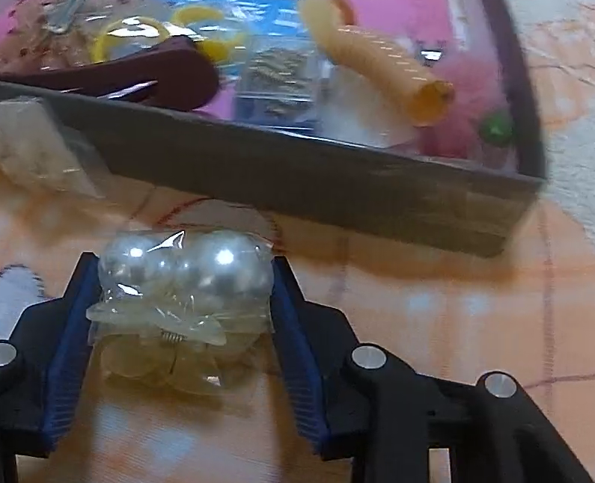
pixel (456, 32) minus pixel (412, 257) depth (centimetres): 8.2
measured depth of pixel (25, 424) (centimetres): 6.2
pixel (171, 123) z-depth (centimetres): 13.0
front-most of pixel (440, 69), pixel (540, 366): pixel (540, 366)
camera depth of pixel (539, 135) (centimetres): 13.3
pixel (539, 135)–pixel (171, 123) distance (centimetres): 11.9
